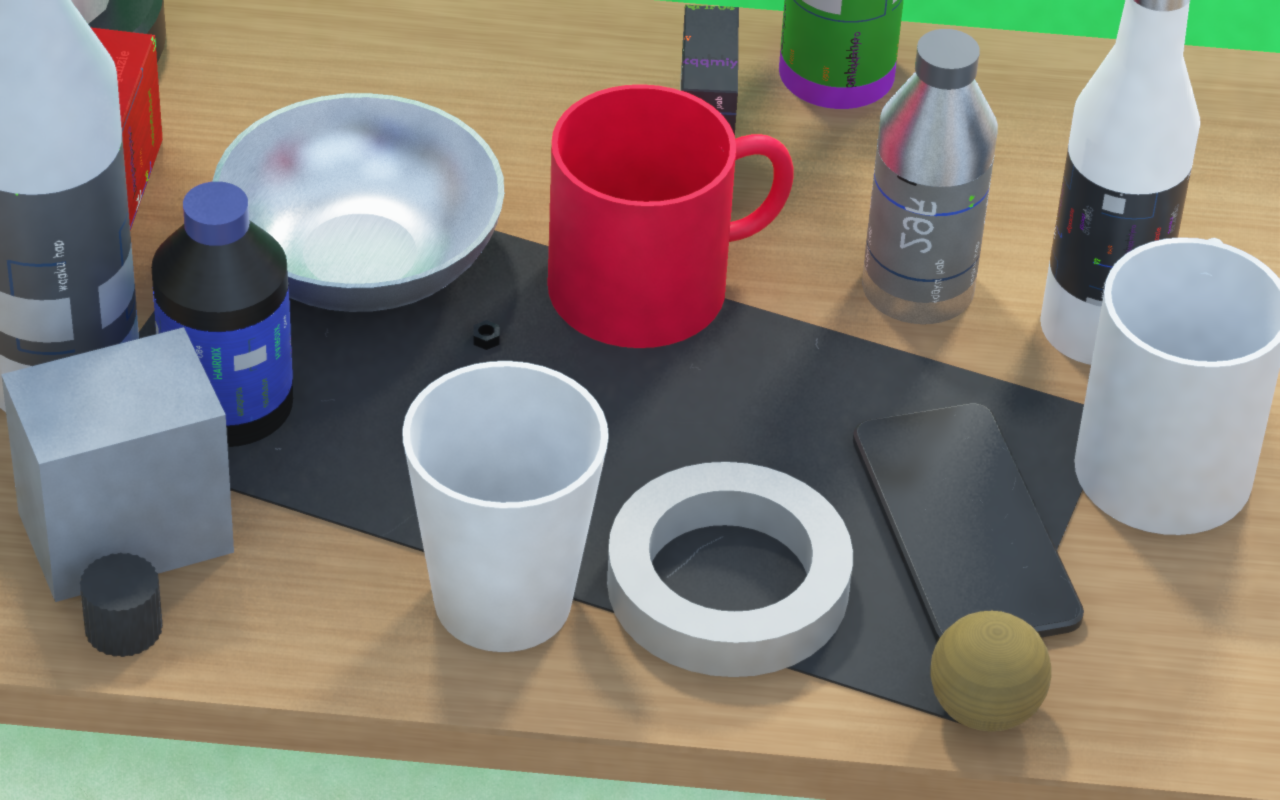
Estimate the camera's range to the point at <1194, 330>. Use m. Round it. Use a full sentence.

The point at <1194, 330> appears at a camera distance of 1.7m.

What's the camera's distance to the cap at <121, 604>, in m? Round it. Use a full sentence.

Looking through the camera, the cap at <121, 604> is about 1.6m away.

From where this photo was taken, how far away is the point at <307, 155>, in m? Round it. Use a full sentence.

The estimated depth of the point at <307, 155> from the camera is 1.8m.

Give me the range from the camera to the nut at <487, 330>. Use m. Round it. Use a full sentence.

The distance from the camera to the nut at <487, 330> comes out to 1.8m.

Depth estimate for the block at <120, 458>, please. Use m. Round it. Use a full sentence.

Along the camera's viewing axis, the block at <120, 458> is 1.6m out.

